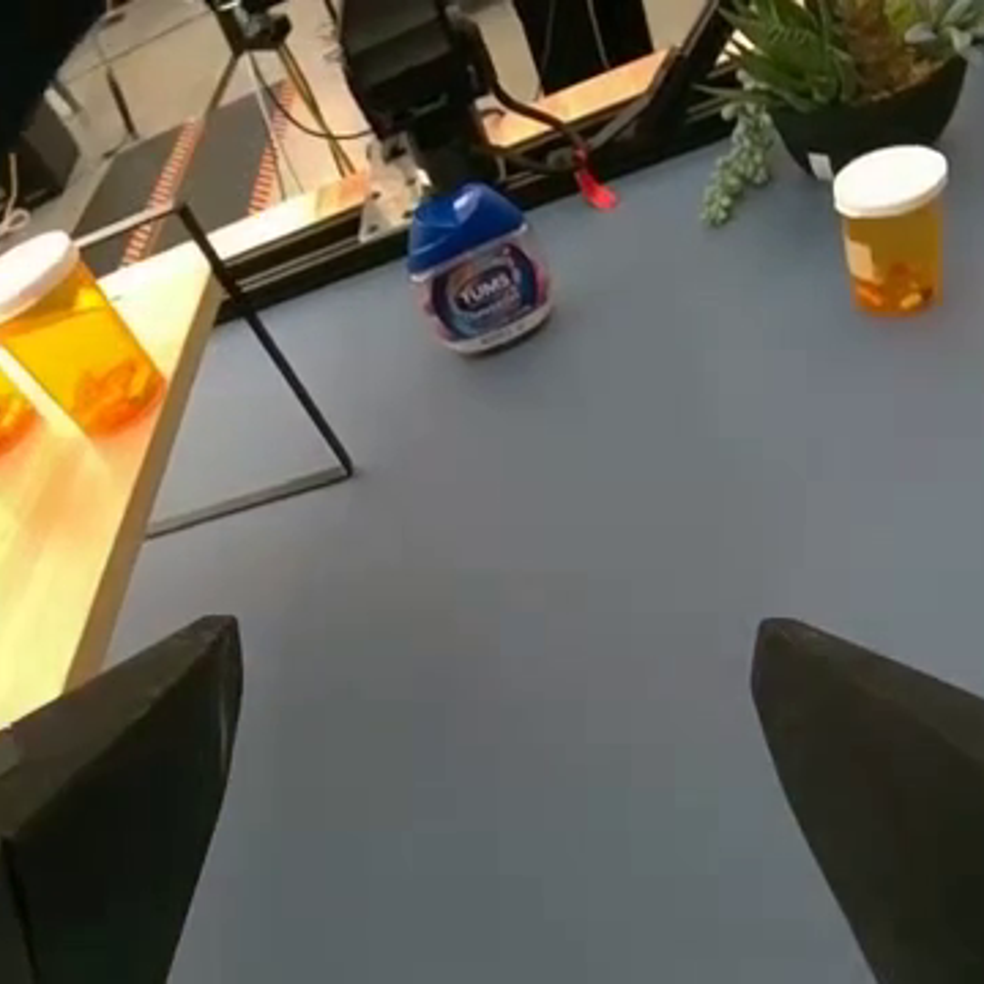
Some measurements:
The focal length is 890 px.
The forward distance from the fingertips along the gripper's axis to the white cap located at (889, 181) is 320 mm.
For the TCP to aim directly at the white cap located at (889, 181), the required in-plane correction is 197 mm to the right and 55 mm up.
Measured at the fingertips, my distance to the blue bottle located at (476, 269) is 412 mm.
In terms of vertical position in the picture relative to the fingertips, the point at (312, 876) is further down.
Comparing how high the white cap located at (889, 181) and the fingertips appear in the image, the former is higher.
